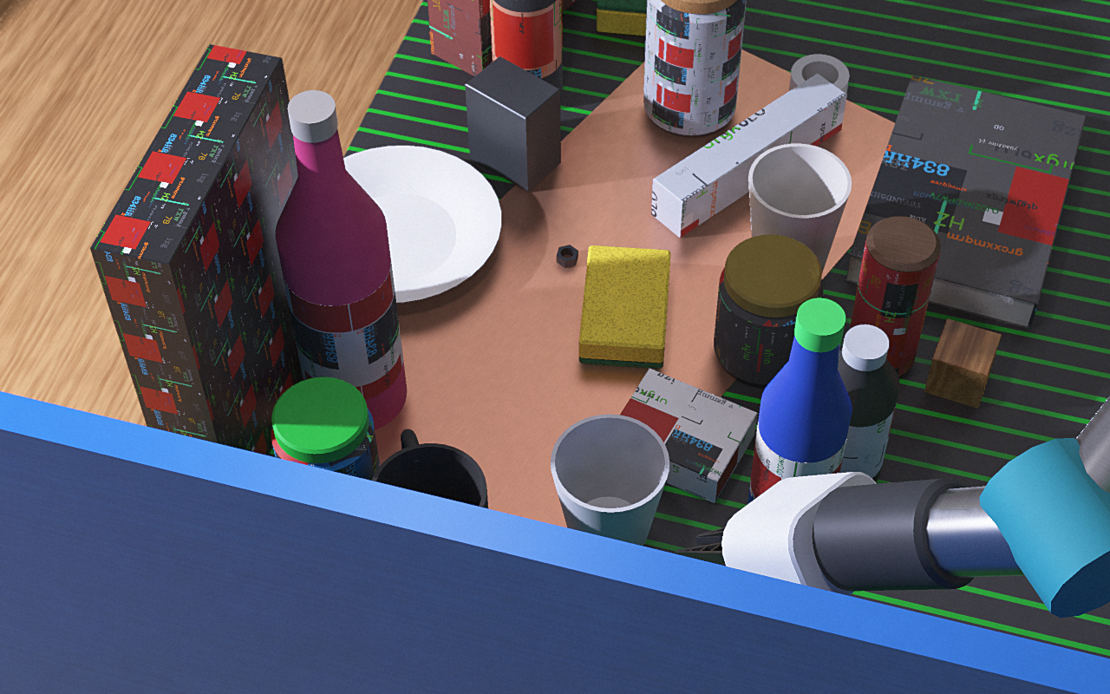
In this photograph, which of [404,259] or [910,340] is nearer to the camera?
[910,340]

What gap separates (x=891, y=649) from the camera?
0.763m

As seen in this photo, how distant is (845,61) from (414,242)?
43.2 centimetres

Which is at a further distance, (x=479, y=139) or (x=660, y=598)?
(x=479, y=139)

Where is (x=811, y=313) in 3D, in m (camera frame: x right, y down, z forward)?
(0.159, -0.021, 1.117)

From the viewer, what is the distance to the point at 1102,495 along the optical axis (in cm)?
85.5

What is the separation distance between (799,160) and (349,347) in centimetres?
38.6

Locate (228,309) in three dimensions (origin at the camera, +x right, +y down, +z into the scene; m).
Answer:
(-0.217, -0.025, 1.192)

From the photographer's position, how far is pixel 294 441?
119.4 centimetres

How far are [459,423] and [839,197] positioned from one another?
1.114 ft

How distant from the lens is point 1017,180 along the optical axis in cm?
145.9

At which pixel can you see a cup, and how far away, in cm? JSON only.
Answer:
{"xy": [610, 476], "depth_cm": 129.0}

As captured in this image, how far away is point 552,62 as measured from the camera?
4.999 feet

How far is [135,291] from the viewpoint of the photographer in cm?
111.1

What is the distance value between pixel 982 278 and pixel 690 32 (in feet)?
0.992

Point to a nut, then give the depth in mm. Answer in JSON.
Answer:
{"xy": [567, 252], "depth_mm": 1453}

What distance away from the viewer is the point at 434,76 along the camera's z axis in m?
1.589

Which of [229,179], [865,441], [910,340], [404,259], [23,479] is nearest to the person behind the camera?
[23,479]

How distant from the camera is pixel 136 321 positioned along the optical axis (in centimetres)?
113.7
